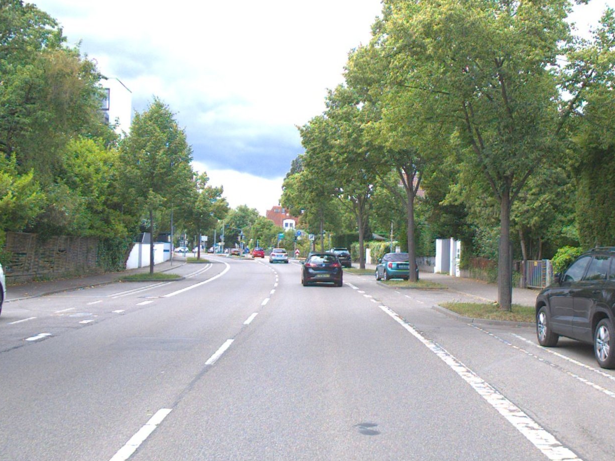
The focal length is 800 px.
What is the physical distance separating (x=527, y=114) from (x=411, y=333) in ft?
16.9

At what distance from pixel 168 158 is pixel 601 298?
3092cm

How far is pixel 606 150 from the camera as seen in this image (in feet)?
69.3

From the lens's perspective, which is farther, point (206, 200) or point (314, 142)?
point (206, 200)

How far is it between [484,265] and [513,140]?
74.5ft

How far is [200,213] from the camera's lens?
80618mm

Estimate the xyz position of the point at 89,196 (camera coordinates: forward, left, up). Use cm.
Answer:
(3622, 967, 143)

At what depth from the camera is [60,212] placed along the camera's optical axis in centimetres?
2940

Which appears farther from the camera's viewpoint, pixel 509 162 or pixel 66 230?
pixel 66 230

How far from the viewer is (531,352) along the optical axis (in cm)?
1239

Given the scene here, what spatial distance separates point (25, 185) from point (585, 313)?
19.7m

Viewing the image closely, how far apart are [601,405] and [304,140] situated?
29309 millimetres

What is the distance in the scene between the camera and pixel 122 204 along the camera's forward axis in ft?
150

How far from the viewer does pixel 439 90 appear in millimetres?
19685

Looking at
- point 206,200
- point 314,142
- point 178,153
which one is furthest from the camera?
point 206,200

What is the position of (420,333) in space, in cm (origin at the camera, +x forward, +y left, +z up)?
(1518, -214, -187)

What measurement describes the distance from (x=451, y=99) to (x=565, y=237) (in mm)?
14589

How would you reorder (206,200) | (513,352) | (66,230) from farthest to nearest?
(206,200), (66,230), (513,352)

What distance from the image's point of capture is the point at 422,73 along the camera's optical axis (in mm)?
19731

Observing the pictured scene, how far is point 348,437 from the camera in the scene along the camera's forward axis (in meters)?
6.73

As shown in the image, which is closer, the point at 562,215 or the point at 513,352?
the point at 513,352

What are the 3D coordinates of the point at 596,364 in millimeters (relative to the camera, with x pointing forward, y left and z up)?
(11048, -4039, -1791)

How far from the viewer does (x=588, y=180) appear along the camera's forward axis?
73.2 ft
